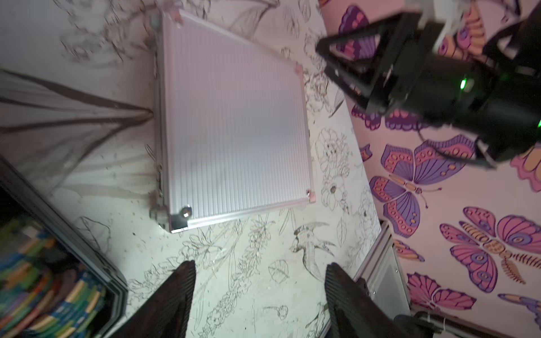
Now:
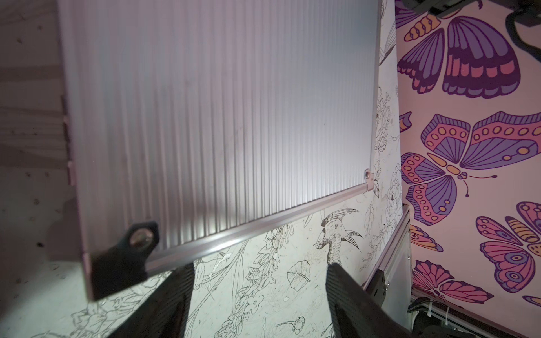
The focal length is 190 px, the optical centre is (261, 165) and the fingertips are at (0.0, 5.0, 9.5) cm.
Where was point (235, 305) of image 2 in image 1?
[231, 285]
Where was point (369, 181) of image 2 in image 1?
[312, 197]
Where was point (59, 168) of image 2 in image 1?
[142, 198]
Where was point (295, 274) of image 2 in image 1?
[275, 270]
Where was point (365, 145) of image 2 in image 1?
[302, 175]
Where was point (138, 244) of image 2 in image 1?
[184, 218]
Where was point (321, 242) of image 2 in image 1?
[295, 247]
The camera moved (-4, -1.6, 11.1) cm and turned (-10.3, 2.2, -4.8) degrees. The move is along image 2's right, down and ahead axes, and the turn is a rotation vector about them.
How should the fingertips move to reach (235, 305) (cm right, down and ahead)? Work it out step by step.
In image 1: (231, 285)
Lens distortion: small
With the camera's turn undone = (231, 285) rotated by (10.3, -2.2, 4.8) degrees = (219, 239)
Disparity in y = 239 - 305 = -66 px
Pixels from centre = 239 - 165 = 74 px
Depth = (focal length * move down - pixels from centre * move ahead) / disparity = (190 * (-1.6) - 74 * 11.1) / (-66) = (-304 - 821.4) / (-66) = -1125.4 / (-66) = 17.1 cm
Right of the camera: about -2.4 cm
Down from the camera: about 11.9 cm
Offset = (right, down, depth) - fingertips = (-2.4, 11.9, 17.1) - (0.0, 5.0, 9.5) = (-2.4, 6.9, 7.6) cm
Between the fingers? no
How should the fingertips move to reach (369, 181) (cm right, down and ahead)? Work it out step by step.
In image 1: (312, 197)
Lens distortion: small
With the camera's turn undone = (312, 197) rotated by (10.3, -2.2, 4.8) degrees = (302, 166)
Disparity in x = 302 - 369 = -67 px
Pixels from centre = 302 - 261 = 41 px
Depth = (focal length * move right - pixels from centre * move ahead) / disparity = (190 * (-4) - 41 * 11.1) / (-67) = (-760 - 455.1) / (-67) = -1215.1 / (-67) = 18.1 cm
Right of the camera = (x - centre x) * depth / focal length = (369 - 261) * 18.1 / 190 = 10.3 cm
Down from the camera = (y - centre y) * depth / focal length = (181 - 165) * 18.1 / 190 = 1.5 cm
Offset = (right, down, depth) - fingertips = (10.3, 1.5, 18.1) - (0.0, 5.0, 9.5) = (10.3, -3.5, 8.6) cm
Between the fingers? no
